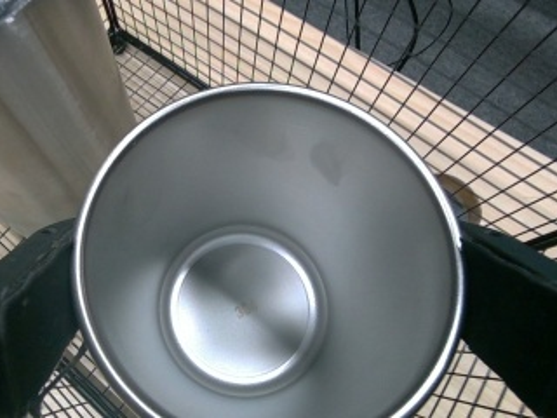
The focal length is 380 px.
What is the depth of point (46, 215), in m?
0.17
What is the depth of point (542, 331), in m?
0.06
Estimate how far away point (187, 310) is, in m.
0.12
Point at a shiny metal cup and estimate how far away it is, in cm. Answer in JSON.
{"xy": [268, 274], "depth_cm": 12.6}
